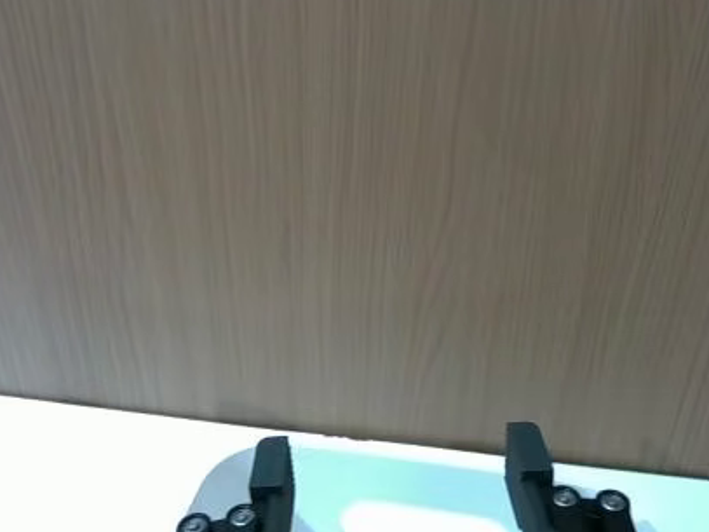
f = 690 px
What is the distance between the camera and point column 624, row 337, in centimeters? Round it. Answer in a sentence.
From where the picture was taken, point column 624, row 337 is about 40 cm away.
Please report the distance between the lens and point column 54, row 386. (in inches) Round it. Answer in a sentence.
Point column 54, row 386 appears at a camera distance of 20 in.
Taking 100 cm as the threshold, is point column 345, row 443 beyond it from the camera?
no
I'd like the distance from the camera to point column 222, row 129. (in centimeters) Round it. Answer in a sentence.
The depth of point column 222, row 129 is 37 cm.
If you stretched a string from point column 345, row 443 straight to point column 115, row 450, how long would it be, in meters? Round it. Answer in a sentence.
The vector from point column 345, row 443 to point column 115, row 450 has a length of 0.15 m.
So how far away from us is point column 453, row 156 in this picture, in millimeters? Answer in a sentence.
From the viewpoint of this photo, point column 453, row 156 is 358 mm away.
